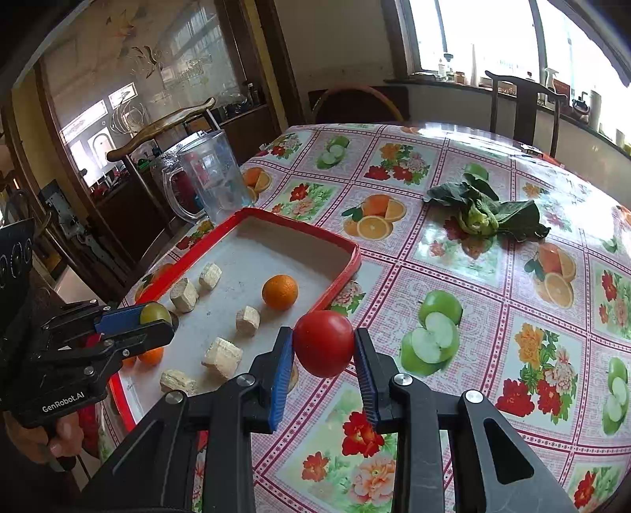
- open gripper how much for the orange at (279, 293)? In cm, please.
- Something like 3.5 centimeters.
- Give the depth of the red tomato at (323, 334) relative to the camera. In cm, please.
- Roughly 10.8 centimeters.
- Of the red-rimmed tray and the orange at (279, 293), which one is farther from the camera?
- The red-rimmed tray is farther.
